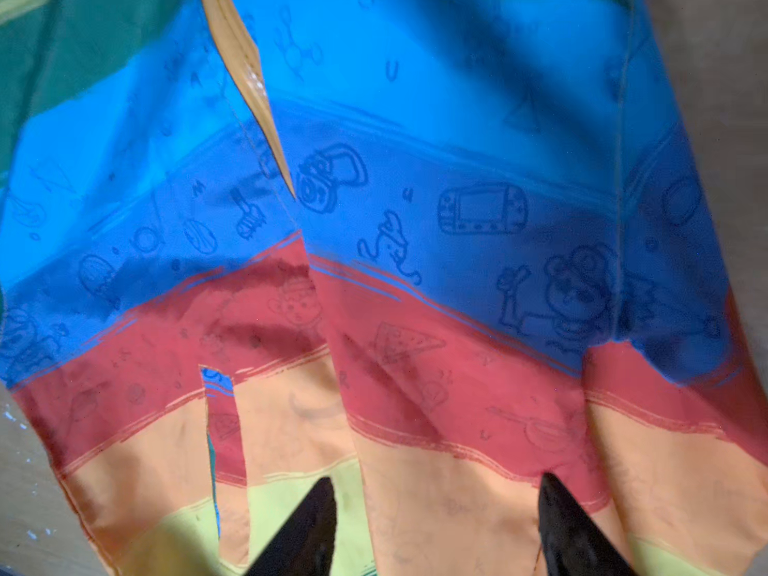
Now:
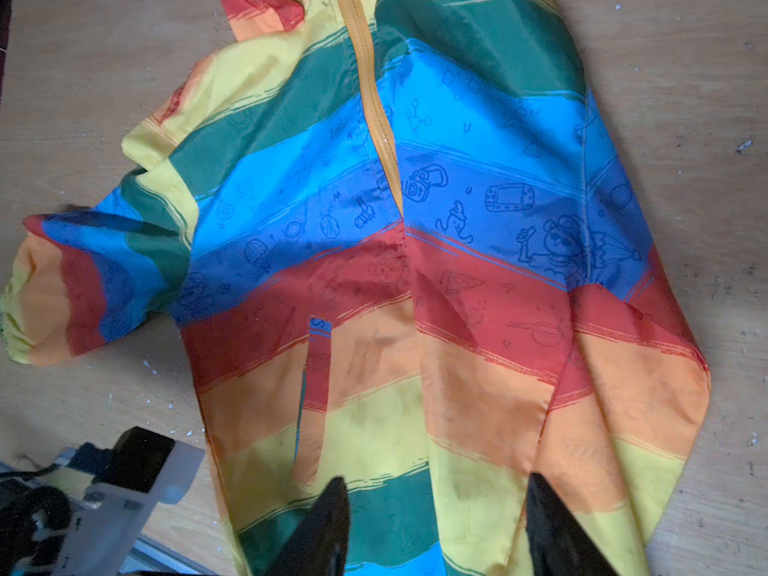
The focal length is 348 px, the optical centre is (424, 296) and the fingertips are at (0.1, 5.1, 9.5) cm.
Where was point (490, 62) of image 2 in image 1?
out of view
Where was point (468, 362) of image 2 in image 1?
[427, 467]
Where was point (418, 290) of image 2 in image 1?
[341, 359]
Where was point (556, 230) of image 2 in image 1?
[568, 275]
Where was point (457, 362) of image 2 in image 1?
[410, 471]
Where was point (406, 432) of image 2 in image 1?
[352, 530]
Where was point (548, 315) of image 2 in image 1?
[551, 411]
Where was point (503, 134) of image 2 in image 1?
[467, 81]
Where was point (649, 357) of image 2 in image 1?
[700, 449]
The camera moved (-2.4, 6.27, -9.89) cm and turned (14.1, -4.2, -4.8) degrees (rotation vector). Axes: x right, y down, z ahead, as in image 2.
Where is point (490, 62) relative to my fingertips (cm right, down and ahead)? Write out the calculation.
Same point in image 1: out of view, so can't triangulate
Depth ≈ 24.0 cm
Right of the camera ≈ 4.5 cm
Down from the camera ≈ -15.1 cm
From the fingertips = (right, down, depth) − fingertips = (4.5, -15.1, 24.0) − (0.1, 5.1, 9.5) = (4.4, -20.2, 14.5) cm
Between the fingers? no
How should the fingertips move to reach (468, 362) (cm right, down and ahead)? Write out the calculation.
Same point in image 1: (427, 467)
Lens distortion: small
Without the rotation = (427, 467) rotated by (-14.1, 4.2, 4.8) degrees = (435, 592)
Disparity in y = 592 − 362 = 230 px
Pixels from centre = 592 − 296 = 296 px
Depth = (focal length × move down − pixels from centre × move ahead) ÷ disparity = (348 × 6.27 − 296 × (-9.89)) ÷ 230 = (2181.96 − (-2927.44)) ÷ 230 = 5109.4 ÷ 230 = 22.2 cm
Right of the camera ≈ 2.8 cm
Down from the camera ≈ 3.9 cm
From the fingertips = (right, down, depth) − fingertips = (2.8, 3.9, 22.2) − (0.1, 5.1, 9.5) = (2.7, -1.2, 12.7) cm
Between the fingers? no
